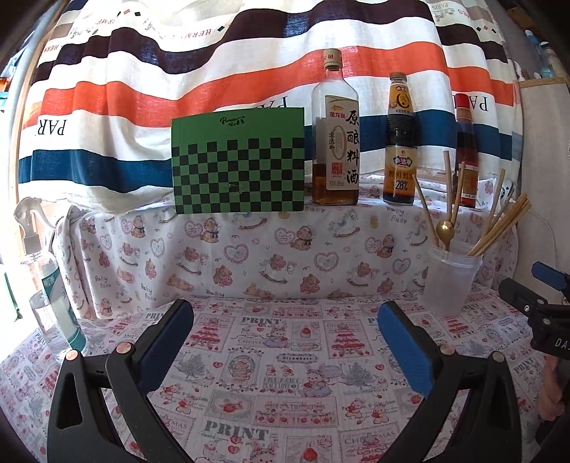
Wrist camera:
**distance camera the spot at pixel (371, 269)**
32.2cm.

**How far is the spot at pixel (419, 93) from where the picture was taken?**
26.5cm.

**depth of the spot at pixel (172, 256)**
31.0cm.

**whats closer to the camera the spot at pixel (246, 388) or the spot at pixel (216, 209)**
The spot at pixel (246, 388).

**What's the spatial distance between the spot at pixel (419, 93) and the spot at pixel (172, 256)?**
50.1cm.

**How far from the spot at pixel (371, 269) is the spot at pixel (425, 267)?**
11.1cm.

